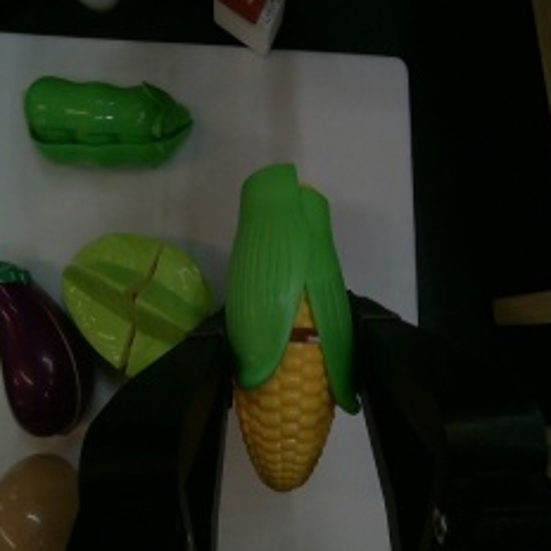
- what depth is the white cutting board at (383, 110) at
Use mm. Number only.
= 203
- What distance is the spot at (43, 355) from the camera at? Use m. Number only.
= 0.155
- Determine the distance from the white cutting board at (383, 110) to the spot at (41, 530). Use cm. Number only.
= 21.5
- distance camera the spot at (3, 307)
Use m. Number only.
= 0.159
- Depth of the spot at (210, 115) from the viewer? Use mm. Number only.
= 194
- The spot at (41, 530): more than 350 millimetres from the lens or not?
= no
